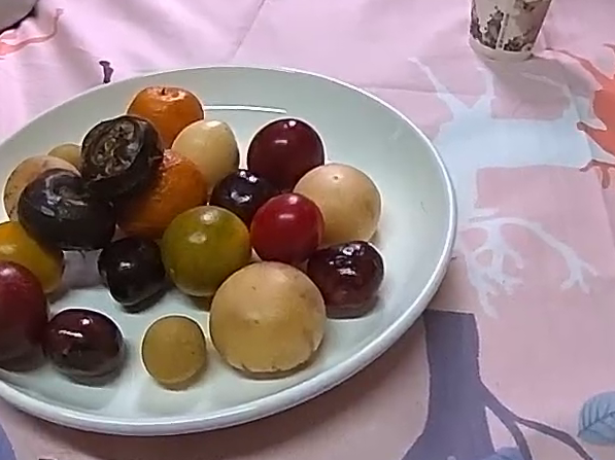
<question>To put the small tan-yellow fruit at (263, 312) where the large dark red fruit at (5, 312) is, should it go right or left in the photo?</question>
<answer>left</answer>
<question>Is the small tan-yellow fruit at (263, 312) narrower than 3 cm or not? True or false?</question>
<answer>False.</answer>
